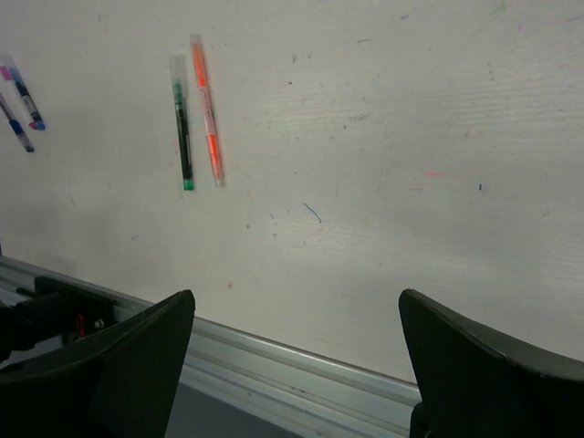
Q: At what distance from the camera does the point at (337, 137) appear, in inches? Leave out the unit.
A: 11.7
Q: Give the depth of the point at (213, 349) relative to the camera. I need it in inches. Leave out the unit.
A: 16.1
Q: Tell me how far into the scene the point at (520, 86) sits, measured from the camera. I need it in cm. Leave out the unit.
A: 22.8
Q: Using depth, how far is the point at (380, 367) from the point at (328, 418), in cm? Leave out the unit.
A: 8.1
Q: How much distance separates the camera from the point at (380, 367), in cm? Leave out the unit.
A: 31.0
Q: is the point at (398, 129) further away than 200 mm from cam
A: Yes.
